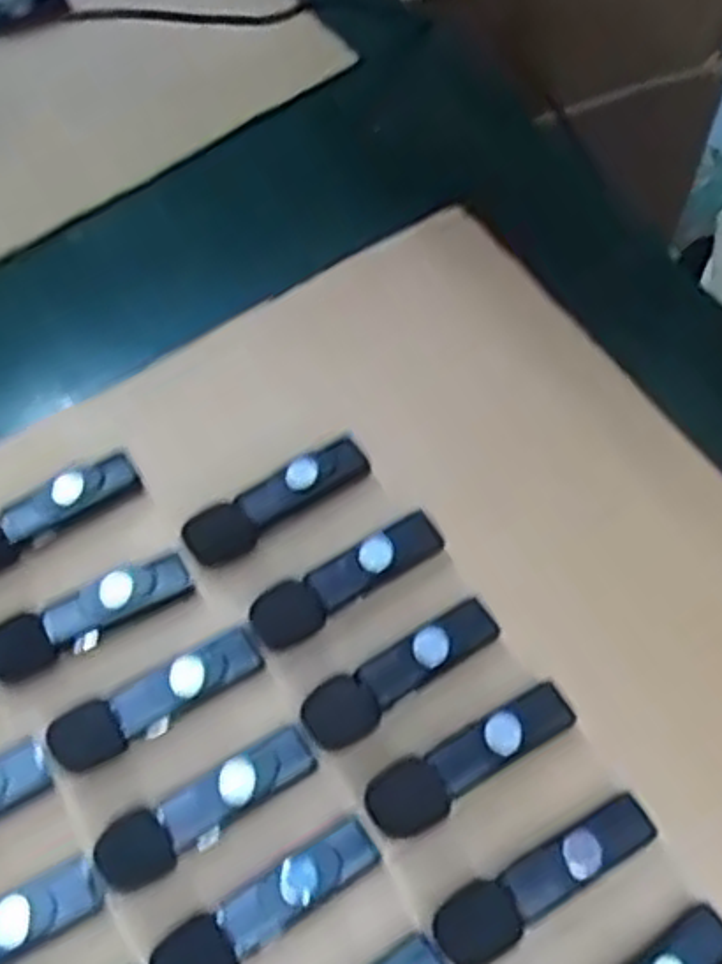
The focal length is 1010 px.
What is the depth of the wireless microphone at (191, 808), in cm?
28.4
